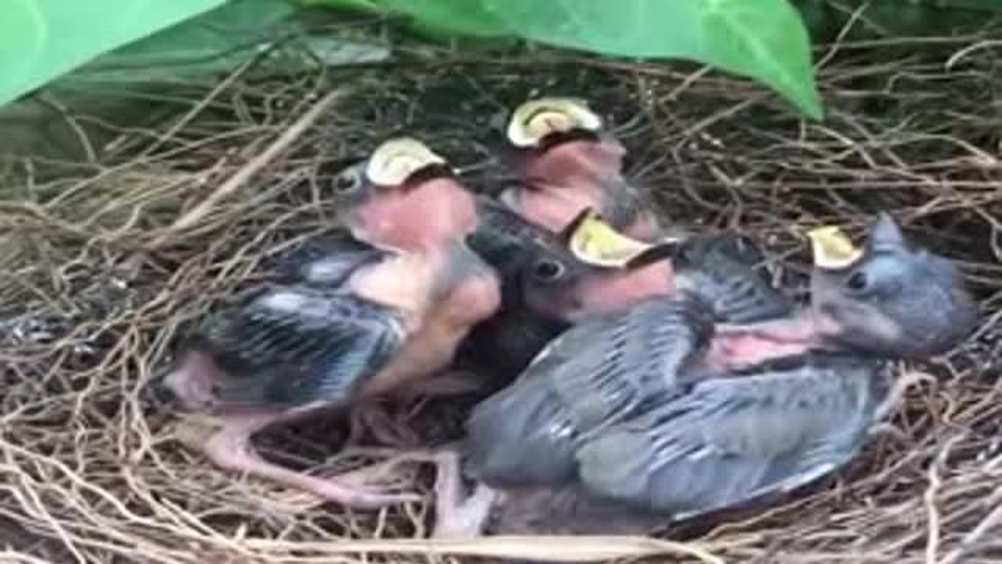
Input: Pixel x=982, y=279 is how far from the twig near x=254, y=165? Report lengths in centimeters.
Output: approx. 11.4 cm
Input: camera to the twig near x=254, y=165 distance pls
Report lengths in centimeters.
Output: approx. 65.8 cm
Input: i need the depth for the nestling with open beak near x=703, y=398
Report lengths in centimeters.
Output: approx. 56.1 cm
Input: between pixel x=993, y=52 and pixel x=323, y=397 which is further from camera
Output: pixel x=993, y=52
Input: Camera-to-pixel x=133, y=144 range? Report lengths in centimeters.
Output: approx. 68.1 cm
Input: If I'm looking through this camera, how far away is pixel x=982, y=279? Report lengths in centimeters.
Output: approx. 62.2 cm
Input: Determine the distance from pixel x=993, y=52 to the nestling with open beak near x=703, y=398. Report lengths in centimeters.
Output: approx. 13.7 cm
